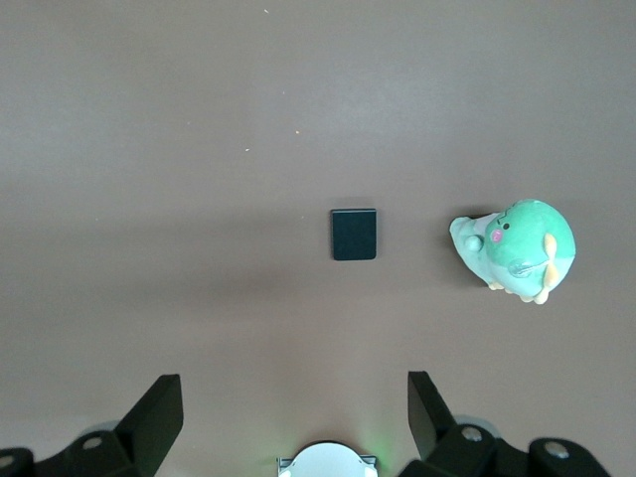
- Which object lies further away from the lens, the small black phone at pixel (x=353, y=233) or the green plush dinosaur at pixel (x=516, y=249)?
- the small black phone
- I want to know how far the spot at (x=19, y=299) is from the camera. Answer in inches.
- roughly 25.8in
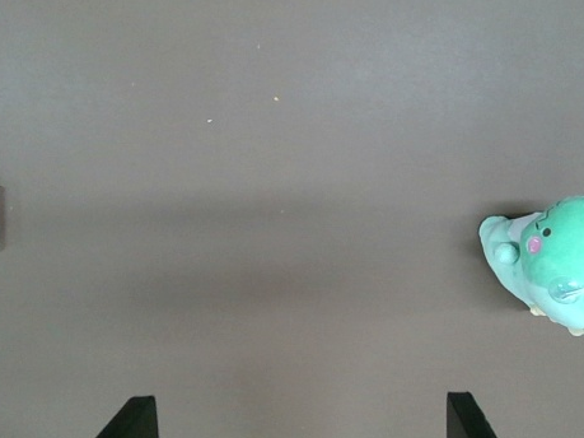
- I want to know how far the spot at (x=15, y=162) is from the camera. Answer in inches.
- roughly 24.8in
